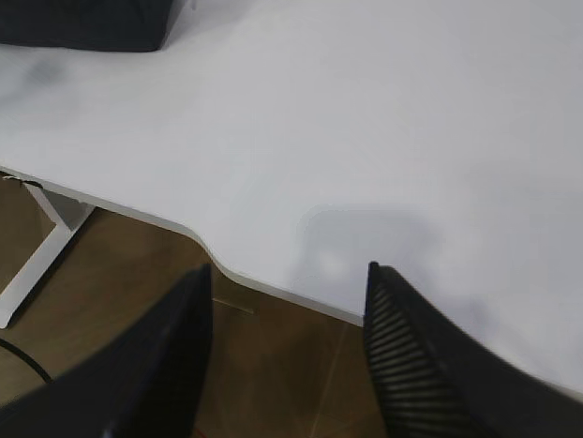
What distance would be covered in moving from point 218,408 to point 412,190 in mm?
859

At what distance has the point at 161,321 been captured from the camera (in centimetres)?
9.1

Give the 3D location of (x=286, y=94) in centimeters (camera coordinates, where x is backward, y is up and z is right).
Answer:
(-46.5, 12.7, -0.5)

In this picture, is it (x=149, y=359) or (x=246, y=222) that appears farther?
(x=246, y=222)

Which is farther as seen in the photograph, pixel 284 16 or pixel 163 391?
pixel 284 16

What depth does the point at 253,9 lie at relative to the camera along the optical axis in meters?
0.55

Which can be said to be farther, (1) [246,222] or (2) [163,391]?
(1) [246,222]

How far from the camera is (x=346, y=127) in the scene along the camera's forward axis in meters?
0.44

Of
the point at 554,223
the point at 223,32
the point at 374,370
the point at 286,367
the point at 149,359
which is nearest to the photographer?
the point at 149,359

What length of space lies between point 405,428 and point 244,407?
3.488 feet

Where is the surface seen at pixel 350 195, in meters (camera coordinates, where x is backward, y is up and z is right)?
(-0.394, 0.020, 0.050)

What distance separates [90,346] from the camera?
1105 millimetres

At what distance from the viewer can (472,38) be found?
510 mm

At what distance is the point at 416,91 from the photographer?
46.4 centimetres

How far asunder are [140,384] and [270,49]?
1.582 feet

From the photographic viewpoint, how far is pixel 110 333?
3.682 ft

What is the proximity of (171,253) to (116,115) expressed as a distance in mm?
822

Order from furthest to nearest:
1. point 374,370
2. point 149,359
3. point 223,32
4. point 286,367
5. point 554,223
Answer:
point 286,367, point 223,32, point 554,223, point 374,370, point 149,359

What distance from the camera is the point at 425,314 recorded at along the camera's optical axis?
3.65 inches

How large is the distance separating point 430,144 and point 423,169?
0.03 m

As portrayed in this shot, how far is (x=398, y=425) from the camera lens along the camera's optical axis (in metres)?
0.10

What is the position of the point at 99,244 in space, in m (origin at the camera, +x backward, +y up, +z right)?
(-1.247, -0.067, -0.515)

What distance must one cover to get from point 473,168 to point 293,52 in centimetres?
23.1
